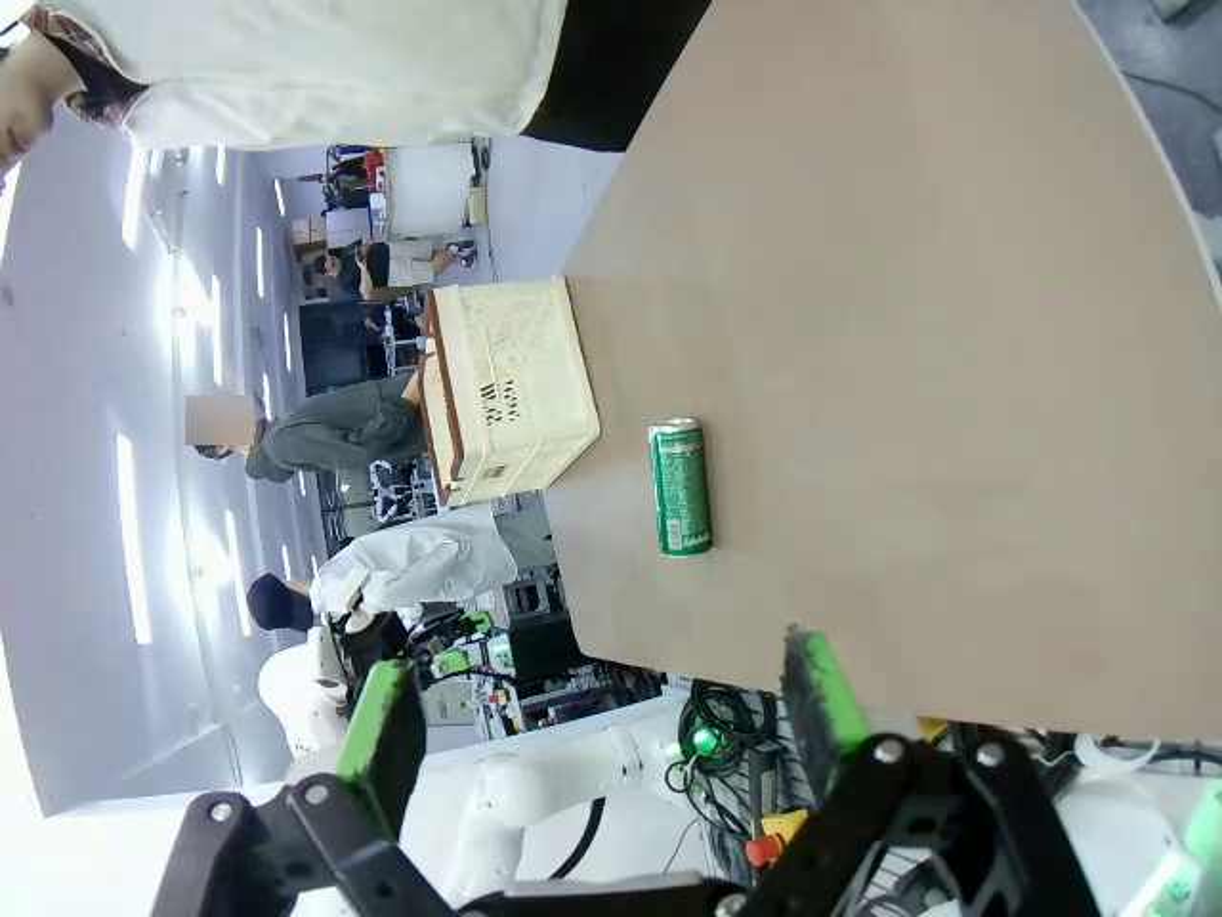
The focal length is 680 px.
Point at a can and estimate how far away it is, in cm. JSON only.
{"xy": [680, 488], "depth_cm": 67.4}
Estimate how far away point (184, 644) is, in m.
3.309
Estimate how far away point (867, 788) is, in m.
0.089
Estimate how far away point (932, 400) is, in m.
0.385
